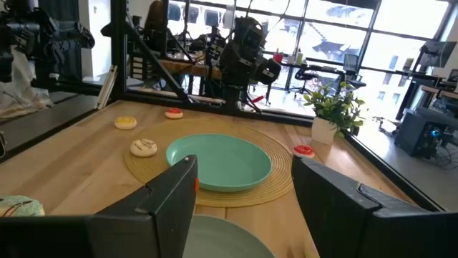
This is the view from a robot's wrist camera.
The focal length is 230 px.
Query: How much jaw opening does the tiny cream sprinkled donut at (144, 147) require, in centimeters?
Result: 5.0 centimeters.
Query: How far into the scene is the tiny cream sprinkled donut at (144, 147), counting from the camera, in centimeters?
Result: 45.7 centimeters.
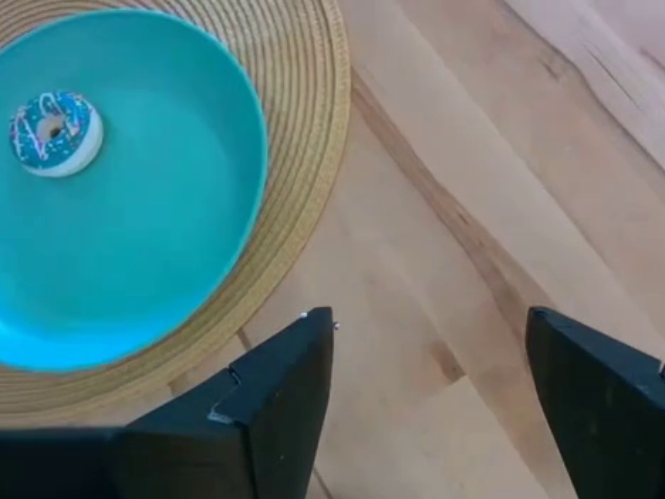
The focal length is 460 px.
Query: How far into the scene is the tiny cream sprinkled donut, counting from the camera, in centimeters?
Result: 24.9 centimeters.
